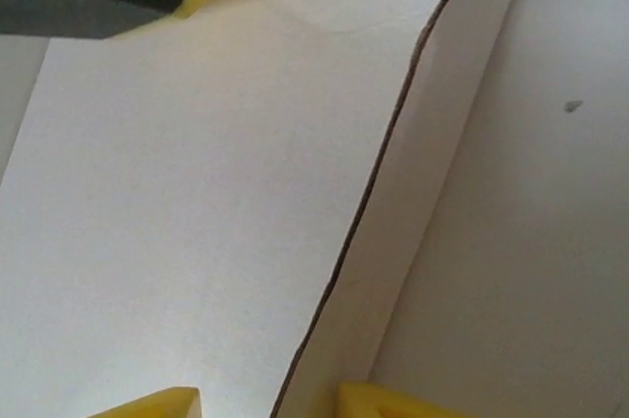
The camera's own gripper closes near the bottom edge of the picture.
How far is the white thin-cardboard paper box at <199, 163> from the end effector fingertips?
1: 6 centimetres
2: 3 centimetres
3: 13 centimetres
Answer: 1
